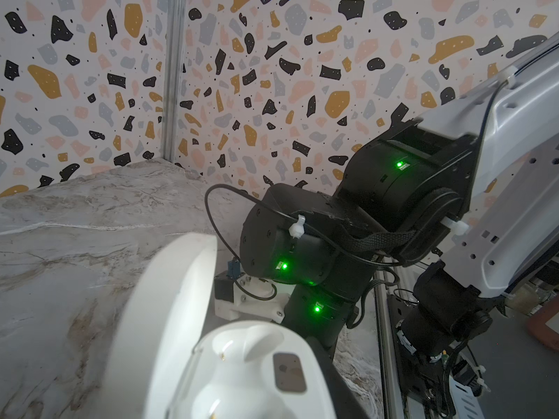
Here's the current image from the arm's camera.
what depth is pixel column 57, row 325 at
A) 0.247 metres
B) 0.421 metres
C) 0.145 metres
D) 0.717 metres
A) 0.247 metres
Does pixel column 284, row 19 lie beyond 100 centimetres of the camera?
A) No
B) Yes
A) No
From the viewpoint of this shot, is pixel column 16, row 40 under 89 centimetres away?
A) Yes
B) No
A) Yes
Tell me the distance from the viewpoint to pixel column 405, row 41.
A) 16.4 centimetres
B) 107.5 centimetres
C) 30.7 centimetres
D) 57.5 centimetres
D) 57.5 centimetres
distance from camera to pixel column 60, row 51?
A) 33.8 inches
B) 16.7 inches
B) 16.7 inches
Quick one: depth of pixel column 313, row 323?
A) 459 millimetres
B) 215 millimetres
B) 215 millimetres
